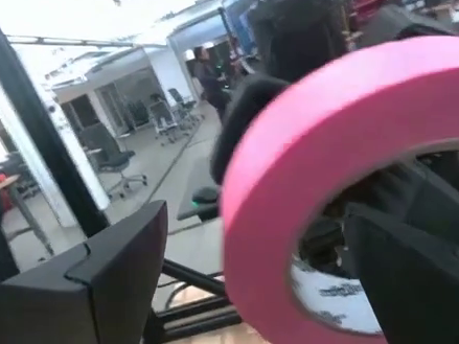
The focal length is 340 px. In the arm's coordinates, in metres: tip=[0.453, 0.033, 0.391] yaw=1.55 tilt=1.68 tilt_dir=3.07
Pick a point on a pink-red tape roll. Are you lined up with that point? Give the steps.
Pink-red tape roll: at (416, 92)
Where the gripper would land, going straight down: (258, 214)
Offset right in the picture ≈ 0.044 m
Offset up in the picture ≈ -0.029 m (measured in the arm's xy plane; from this camera angle, the point appears above the landing spot)
Picture right, in the arm's axes = (cos(yaw), sin(yaw)) = (cos(1.55), sin(1.55)) = (0.021, 1.000)
Picture up, in the arm's axes = (-sin(yaw), cos(yaw)) = (-1.000, 0.021)
Move = offset right × picture right + offset up × picture up = 0.044 × (0.021, 1.000) + (-0.029) × (-1.000, 0.021) = (0.030, 0.043) m
Goal = tip + move = (0.453, 0.033) + (0.030, 0.043) = (0.483, 0.076) m
Length of the move = √(0.030² + 0.043²) = 0.052 m
Lined up (within 0.02 m)? 0.052 ≥ 0.02, so no
